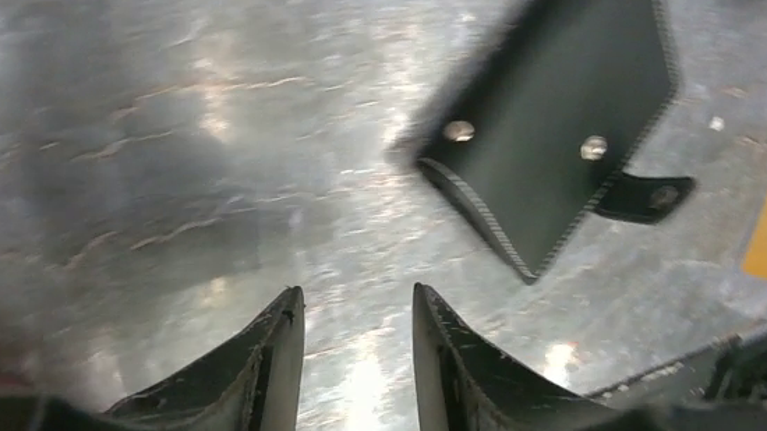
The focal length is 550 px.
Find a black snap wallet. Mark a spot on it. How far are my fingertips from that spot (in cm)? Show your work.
Where the fingertips would meet: pixel (356, 304), depth ≈ 14.9 cm
Black snap wallet: pixel (530, 149), depth ≈ 18.2 cm
Forward = object depth - fingertip depth = 18.2 - 14.9 = 3.3 cm
Right of the fingertips ≈ 5.7 cm
Down from the fingertips ≈ -4.7 cm
Straight-line distance = sqrt(forward^2 + right^2 + down^2) = sqrt(3.3^2 + 5.7^2 + (-4.7)^2) = 8.1 cm
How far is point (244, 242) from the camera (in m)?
0.16
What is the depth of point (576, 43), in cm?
17.7
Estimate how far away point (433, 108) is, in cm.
17.3
